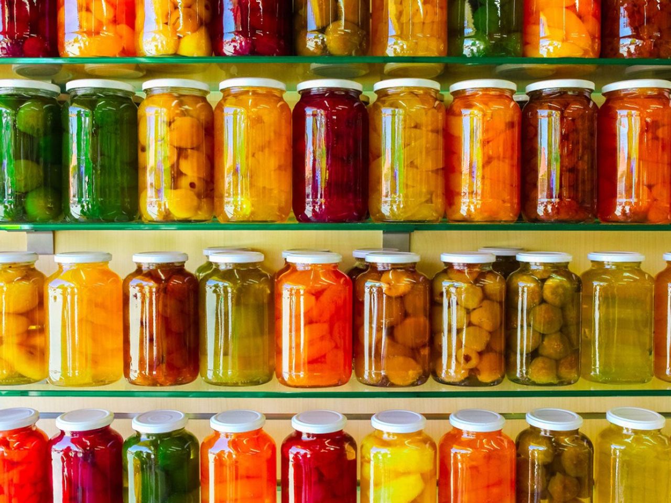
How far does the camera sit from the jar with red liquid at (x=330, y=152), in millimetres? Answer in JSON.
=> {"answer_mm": 1043}
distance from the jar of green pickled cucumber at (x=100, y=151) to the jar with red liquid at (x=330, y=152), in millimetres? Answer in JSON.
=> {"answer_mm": 277}
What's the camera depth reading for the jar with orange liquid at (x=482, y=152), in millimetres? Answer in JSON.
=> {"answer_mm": 1048}
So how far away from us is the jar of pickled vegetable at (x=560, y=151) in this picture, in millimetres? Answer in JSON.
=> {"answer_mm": 1047}
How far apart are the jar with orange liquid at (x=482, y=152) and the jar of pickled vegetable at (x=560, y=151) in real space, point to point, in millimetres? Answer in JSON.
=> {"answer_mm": 93}
